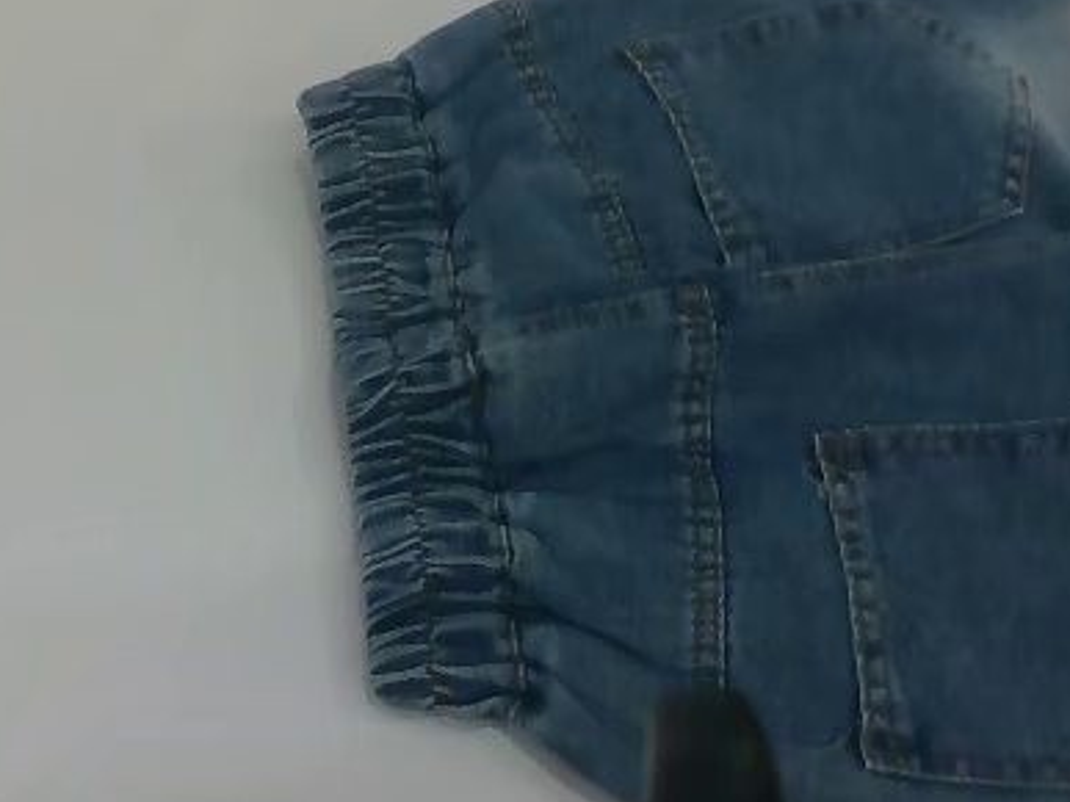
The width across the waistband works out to 1.7 in.
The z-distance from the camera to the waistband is 20.4 in.
